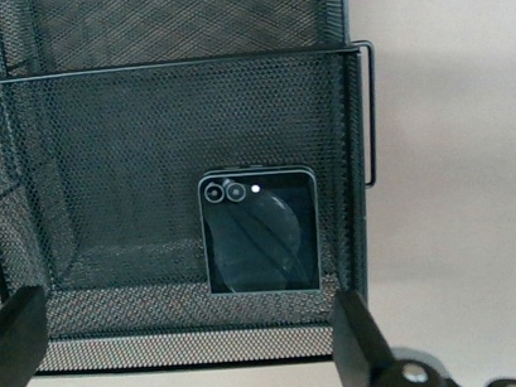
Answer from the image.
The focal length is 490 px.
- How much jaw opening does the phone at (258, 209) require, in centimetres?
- roughly 7.1 centimetres
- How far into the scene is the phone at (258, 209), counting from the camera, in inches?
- 11.7 inches.
